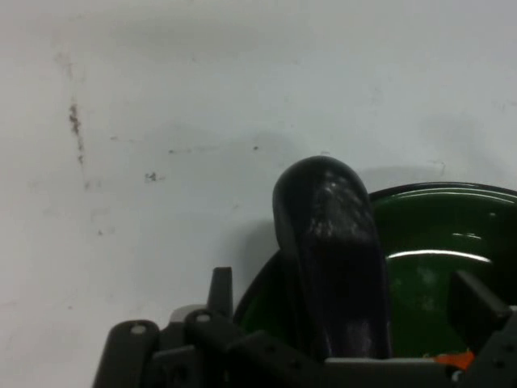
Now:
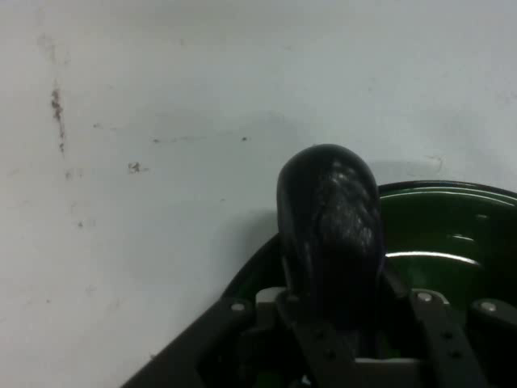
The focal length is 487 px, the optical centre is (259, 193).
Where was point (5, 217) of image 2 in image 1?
[26, 227]
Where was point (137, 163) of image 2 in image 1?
[154, 173]
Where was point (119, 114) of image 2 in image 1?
[134, 127]
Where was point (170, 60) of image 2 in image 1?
[182, 75]
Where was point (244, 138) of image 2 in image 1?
[255, 148]
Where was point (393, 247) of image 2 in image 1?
[399, 247]
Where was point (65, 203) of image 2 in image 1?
[85, 212]
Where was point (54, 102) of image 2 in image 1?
[72, 116]
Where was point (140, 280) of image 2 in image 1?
[158, 284]
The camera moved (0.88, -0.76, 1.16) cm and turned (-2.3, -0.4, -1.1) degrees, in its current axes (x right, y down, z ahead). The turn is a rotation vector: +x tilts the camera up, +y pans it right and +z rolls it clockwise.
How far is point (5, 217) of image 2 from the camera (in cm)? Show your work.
In image 1: (26, 227)
Lens distortion: small
Corrected for the turn = (26, 227) rotated by (2.3, 0.4, 1.1) degrees = (30, 203)
Disparity in x = 30 − 5 = 25 px
Pixels from centre = 30 − 259 = -229 px
Depth = (focal length × move right − pixels from centre × move ahead) ÷ disparity = (487 × 0.88 − (-229) × 1.16) ÷ 25 = (428.56 − (-265.64)) ÷ 25 = 694.2 ÷ 25 = 27.8 cm
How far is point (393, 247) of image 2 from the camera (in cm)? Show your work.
In image 1: (399, 247)
Lens distortion: small
Corrected for the turn = (399, 247) rotated by (2.3, 0.4, 1.1) degrees = (401, 230)
Disparity in y = 230 − 247 = -17 px
Pixels from centre = 230 − 193 = 37 px
Depth = (focal length × move down − pixels from centre × move ahead) ÷ disparity = (487 × (-0.76) − 37 × 1.16) ÷ (-17) = (-370.12 − 42.92) ÷ (-17) = -413.04 ÷ (-17) = 24.3 cm
